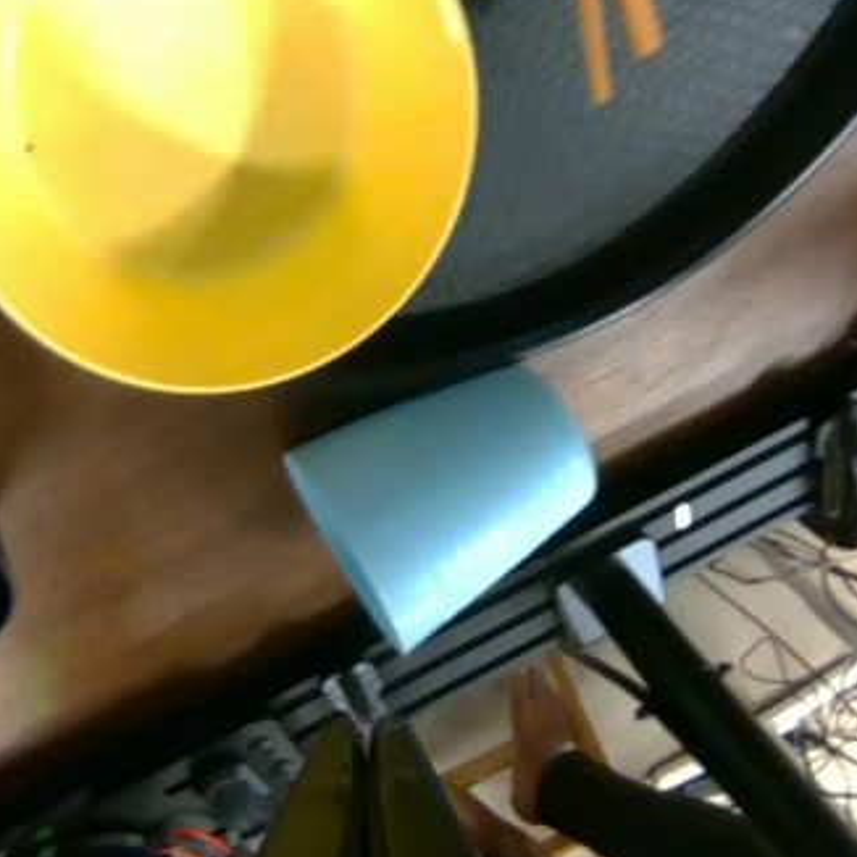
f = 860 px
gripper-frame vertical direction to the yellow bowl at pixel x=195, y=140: up
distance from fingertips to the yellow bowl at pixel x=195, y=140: 18.1 cm
